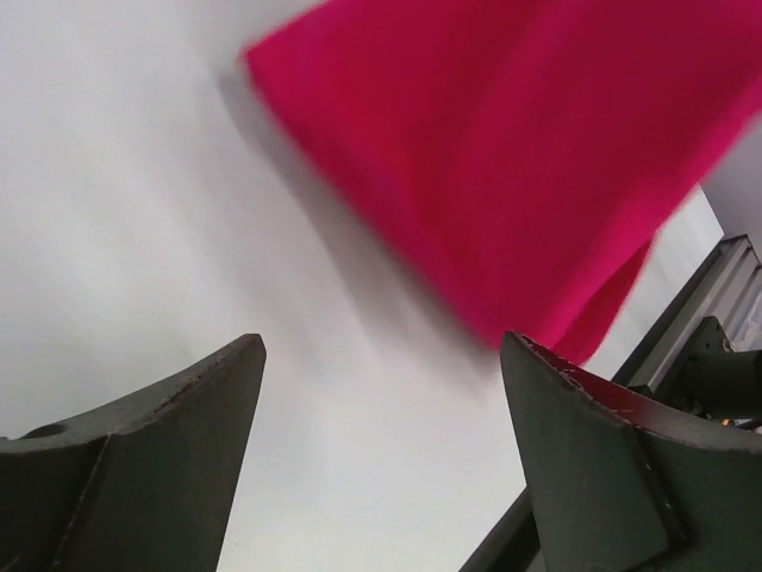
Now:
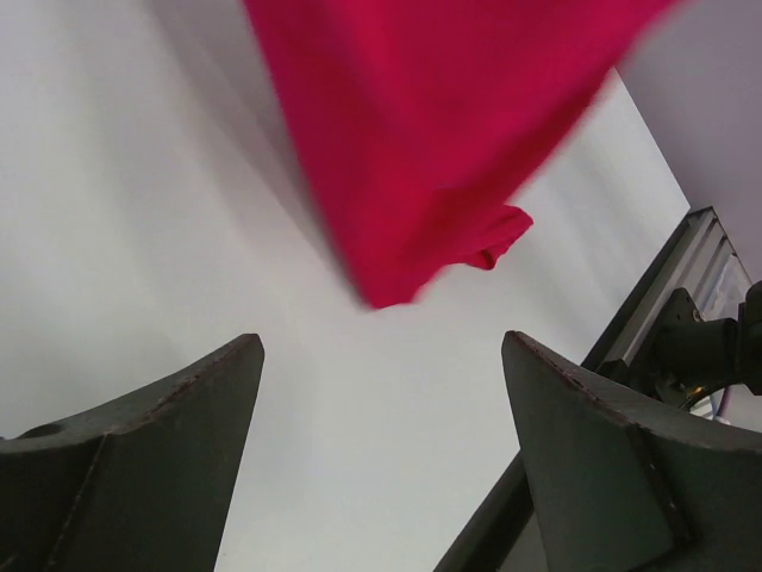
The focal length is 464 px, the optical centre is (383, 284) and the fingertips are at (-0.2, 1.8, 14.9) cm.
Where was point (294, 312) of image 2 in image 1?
[311, 321]
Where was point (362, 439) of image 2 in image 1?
[375, 448]
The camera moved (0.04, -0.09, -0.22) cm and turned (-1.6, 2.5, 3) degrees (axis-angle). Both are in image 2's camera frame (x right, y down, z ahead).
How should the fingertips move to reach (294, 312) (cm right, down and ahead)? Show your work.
Match in image 1: (311, 321)
Lens distortion: small
Without the rotation = (311, 321) rotated by (1.6, -2.5, -3) degrees = (292, 312)
Parallax in x = 292 − 294 = -2 px, too small to triangulate
Estimated depth ≈ 26.0 cm
Right of the camera = (x − centre x) × depth ÷ focal length = (294 − 383) × 26.0 ÷ 464 = -5.0 cm
Down from the camera = (y − centre y) × depth ÷ focal length = (312 − 284) × 26.0 ÷ 464 = 1.6 cm
From the fingertips = (right, down, depth) − fingertips = (-5.0, 1.6, 26.0) − (-0.2, 1.8, 14.9) = (-4.8, -0.2, 11.1) cm
Would closing now pinch that exact spot? no
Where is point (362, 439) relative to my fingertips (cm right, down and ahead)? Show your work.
Match in image 1: (375, 448)
Lens distortion: small
Without the rotation = (375, 448) rotated by (1.6, -2.5, -3) degrees = (363, 434)
Parallax in y = 434 − 439 = -5 px, too small to triangulate
Estimated depth ≈ 26.2 cm
Right of the camera = (x − centre x) × depth ÷ focal length = (362 − 383) × 26.2 ÷ 464 = -1.2 cm
Down from the camera = (y − centre y) × depth ÷ focal length = (439 − 284) × 26.2 ÷ 464 = 8.8 cm
From the fingertips = (right, down, depth) − fingertips = (-1.2, 8.8, 26.2) − (-0.2, 1.8, 14.9) = (-1.0, 7.0, 11.3) cm
Would closing now pinch that exact spot? no
